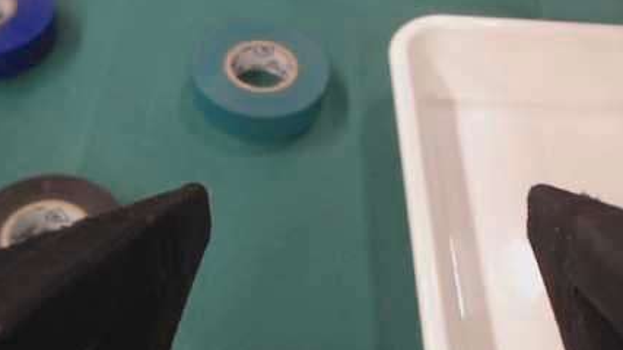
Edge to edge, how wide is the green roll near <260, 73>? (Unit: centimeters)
6.5 cm
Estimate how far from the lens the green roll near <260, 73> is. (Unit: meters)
0.492 m
